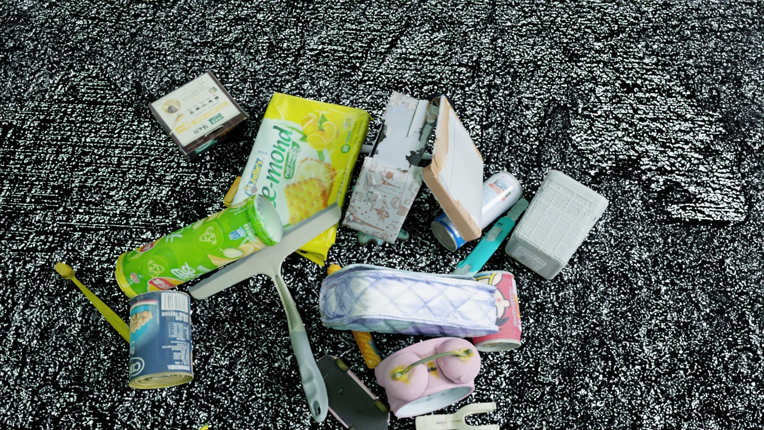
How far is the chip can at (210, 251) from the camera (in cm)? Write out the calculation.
Edge pixels: (118, 284), (277, 213)
Real size across the line of sight: about 23.1 cm
Apparent size = sqrt((277 - 118)^2 + (284 - 213)^2) = 174 px
Focal length: about 550 px
Distance from the camera = focal length * real size / apparent size = 550 * 23.1 / 174 = 73.0 cm
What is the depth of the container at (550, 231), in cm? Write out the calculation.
Edge pixels: (581, 183), (530, 269)
Real size across the line of sight: about 13.8 cm
Apparent size = sqrt((581 - 530)^2 + (269 - 183)^2) = 100 px
Distance from the camera = focal length * real size / apparent size = 550 * 13.8 / 100 = 75.9 cm
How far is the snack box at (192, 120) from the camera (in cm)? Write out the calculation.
Edge pixels: (170, 136), (227, 91)
Real size across the line of sight: about 11.4 cm
Apparent size = sqrt((227 - 170)^2 + (136 - 91)^2) = 73 px
Distance from the camera = focal length * real size / apparent size = 550 * 11.4 / 73 = 85.9 cm
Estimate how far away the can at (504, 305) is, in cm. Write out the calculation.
Edge pixels: (497, 270), (497, 351)
Real size across the line of sight: about 10.6 cm
Apparent size = 351 - 270 = 81 px
Distance from the camera = focal length * real size / apparent size = 550 * 10.6 / 81 = 72.0 cm
